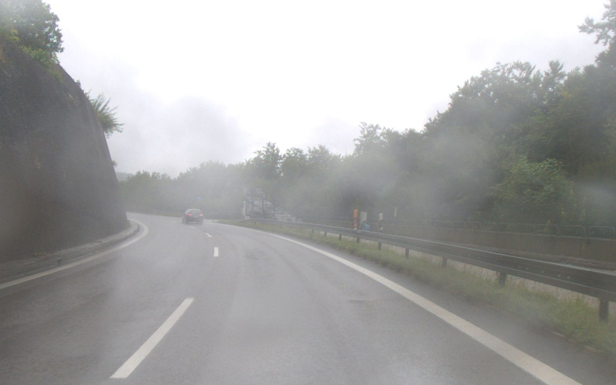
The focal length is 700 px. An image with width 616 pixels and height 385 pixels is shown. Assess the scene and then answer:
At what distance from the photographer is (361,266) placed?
20070mm

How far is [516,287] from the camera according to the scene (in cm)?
1208

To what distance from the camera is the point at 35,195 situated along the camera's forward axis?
2316 cm

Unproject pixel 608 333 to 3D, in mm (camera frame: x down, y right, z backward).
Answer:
(1485, 3327, -7720)

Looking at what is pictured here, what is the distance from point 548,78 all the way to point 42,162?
159 ft

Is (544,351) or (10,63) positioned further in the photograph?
(10,63)

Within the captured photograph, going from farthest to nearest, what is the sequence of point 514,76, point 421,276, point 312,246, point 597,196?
1. point 514,76
2. point 597,196
3. point 312,246
4. point 421,276

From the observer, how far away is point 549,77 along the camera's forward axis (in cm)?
6199

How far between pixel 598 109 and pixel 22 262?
128 feet

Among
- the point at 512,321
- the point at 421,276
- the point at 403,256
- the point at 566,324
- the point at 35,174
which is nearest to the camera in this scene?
the point at 566,324

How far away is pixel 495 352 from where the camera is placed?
773cm

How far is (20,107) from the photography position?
948 inches

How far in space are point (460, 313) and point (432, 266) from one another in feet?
21.9

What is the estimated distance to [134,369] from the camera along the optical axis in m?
6.88

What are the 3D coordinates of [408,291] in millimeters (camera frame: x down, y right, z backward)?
(1862, 1970, -13788)

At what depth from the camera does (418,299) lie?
12.5 metres

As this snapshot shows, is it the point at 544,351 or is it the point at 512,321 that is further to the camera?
the point at 512,321

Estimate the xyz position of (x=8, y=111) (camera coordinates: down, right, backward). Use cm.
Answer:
(-244, -948, -2248)

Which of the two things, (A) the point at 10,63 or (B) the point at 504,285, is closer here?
(B) the point at 504,285

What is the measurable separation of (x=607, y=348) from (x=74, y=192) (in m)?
25.8

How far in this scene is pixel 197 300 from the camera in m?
12.3

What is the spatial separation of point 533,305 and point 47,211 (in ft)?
59.9

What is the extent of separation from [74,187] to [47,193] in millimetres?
5123
